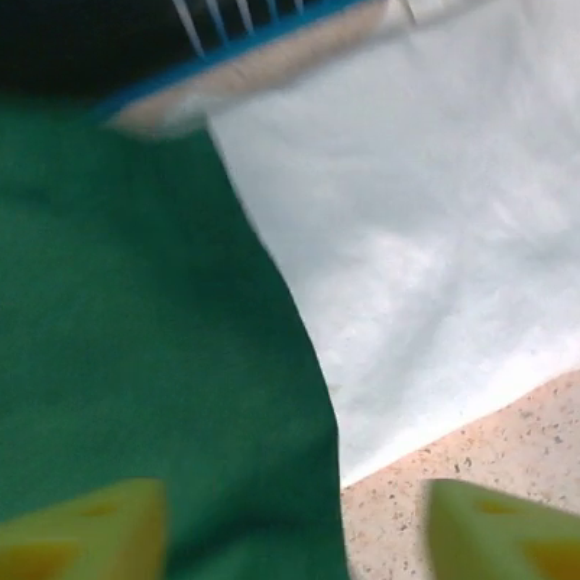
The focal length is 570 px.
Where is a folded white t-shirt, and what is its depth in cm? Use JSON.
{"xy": [501, 204], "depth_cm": 29.6}
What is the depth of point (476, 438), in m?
0.287
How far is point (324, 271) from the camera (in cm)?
29.8
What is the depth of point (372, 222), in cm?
30.2
